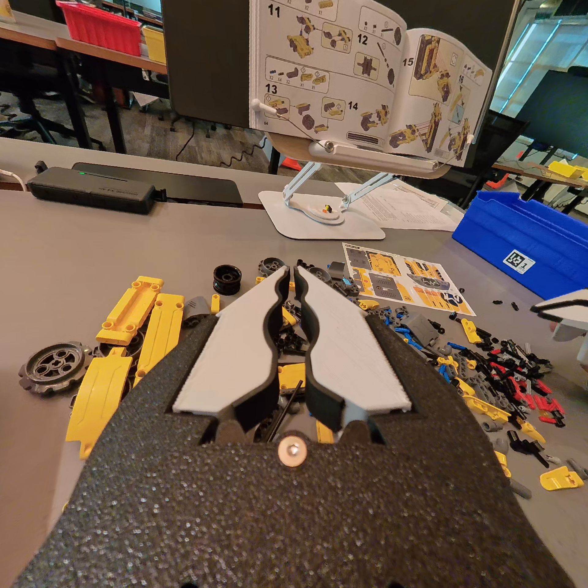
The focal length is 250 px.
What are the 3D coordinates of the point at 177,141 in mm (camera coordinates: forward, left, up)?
(2675, 1267, 1655)

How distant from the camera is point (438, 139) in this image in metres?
0.352

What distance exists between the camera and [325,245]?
0.407m

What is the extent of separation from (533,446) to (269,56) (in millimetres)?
445

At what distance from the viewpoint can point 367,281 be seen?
0.361 m

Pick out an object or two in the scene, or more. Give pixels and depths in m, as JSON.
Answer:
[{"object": "open instruction booklet", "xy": [334, 73], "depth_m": 0.266}, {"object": "grey sprocket wheel", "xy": [52, 369], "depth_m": 0.171}, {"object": "blue bin", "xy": [525, 235], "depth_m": 0.450}]

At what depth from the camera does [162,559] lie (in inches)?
1.52

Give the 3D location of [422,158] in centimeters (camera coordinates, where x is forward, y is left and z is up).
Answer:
(35.7, -18.6, 19.6)

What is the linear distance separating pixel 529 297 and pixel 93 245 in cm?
67.5

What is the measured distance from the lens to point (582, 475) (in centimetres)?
21.8

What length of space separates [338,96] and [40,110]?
3478 millimetres

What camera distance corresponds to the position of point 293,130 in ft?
0.903

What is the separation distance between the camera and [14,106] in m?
2.010

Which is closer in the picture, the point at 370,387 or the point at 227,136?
the point at 370,387

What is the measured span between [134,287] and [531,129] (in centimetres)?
690.2

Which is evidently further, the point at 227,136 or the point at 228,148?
the point at 227,136

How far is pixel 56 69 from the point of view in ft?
4.364

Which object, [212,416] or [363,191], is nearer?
[212,416]
